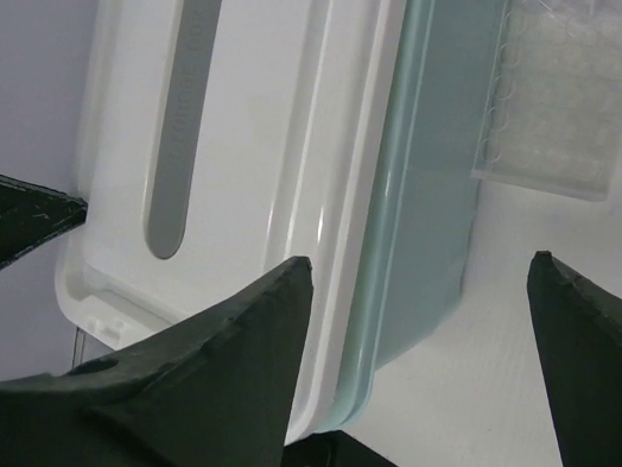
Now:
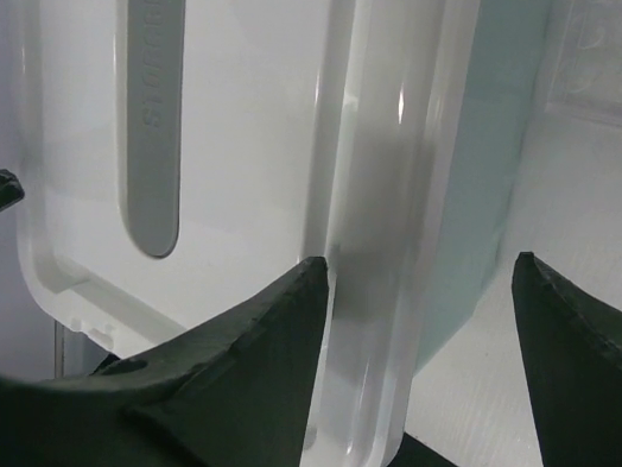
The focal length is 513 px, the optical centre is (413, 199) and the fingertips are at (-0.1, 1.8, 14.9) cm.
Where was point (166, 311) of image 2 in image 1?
[169, 306]
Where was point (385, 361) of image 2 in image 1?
[341, 347]
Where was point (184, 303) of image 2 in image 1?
[182, 299]
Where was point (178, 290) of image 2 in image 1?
[178, 287]
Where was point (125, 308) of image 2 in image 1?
[134, 308]
